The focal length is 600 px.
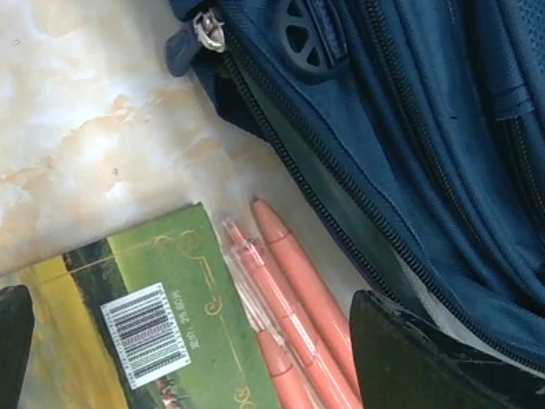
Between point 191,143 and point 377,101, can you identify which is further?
point 191,143

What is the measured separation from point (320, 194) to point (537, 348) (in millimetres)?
89

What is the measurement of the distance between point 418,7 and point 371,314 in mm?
99

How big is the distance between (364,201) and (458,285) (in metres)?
0.044

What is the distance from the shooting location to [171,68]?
224mm

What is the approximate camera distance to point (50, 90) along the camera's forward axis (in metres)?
0.205

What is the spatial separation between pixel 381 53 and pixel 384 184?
0.040 meters

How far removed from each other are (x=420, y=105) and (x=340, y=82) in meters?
0.025

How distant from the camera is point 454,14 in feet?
0.631

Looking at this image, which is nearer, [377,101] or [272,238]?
[377,101]

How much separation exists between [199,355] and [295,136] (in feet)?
0.273

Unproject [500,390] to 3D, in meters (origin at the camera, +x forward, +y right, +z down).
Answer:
(0.091, 0.033, 0.027)

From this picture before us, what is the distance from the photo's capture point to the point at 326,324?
234 millimetres

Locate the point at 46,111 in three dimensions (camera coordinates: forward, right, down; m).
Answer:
(0.204, -0.080, -0.033)

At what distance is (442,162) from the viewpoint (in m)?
0.193

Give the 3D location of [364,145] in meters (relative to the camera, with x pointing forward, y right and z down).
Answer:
(0.193, 0.028, -0.018)

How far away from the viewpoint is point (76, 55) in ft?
0.693

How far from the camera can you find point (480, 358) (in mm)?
106

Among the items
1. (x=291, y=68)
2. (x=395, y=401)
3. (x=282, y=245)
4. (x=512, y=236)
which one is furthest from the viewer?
(x=282, y=245)

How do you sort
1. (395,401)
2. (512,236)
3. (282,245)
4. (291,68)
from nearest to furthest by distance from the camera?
1. (395,401)
2. (291,68)
3. (512,236)
4. (282,245)

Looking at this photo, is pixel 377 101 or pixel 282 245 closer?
pixel 377 101

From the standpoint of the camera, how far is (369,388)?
0.439ft

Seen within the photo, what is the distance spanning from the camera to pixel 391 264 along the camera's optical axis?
20.9 cm
